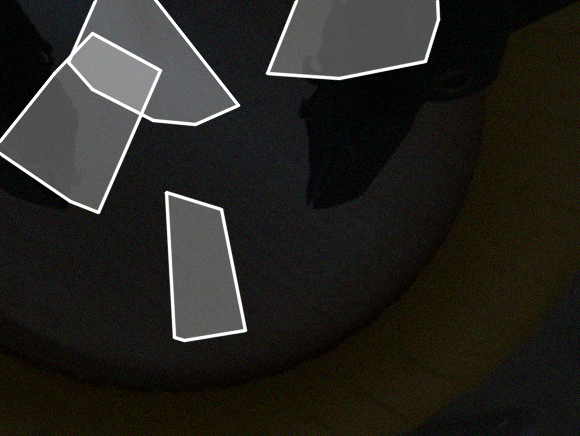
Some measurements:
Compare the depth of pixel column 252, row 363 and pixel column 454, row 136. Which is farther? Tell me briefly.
Farther: pixel column 252, row 363

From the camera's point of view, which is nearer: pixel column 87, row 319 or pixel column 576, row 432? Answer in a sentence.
The closer one is pixel column 87, row 319.

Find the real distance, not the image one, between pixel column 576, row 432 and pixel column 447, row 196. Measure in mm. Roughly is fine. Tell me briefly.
Roughly 186 mm in a straight line.

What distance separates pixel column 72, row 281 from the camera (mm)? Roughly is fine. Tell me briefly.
Around 191 mm.

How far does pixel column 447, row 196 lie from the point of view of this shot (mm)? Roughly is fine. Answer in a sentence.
Pixel column 447, row 196 sits about 190 mm away.

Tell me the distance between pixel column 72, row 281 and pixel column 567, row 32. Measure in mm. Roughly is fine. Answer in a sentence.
I get 185 mm.

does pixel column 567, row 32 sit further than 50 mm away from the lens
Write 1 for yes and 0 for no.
1

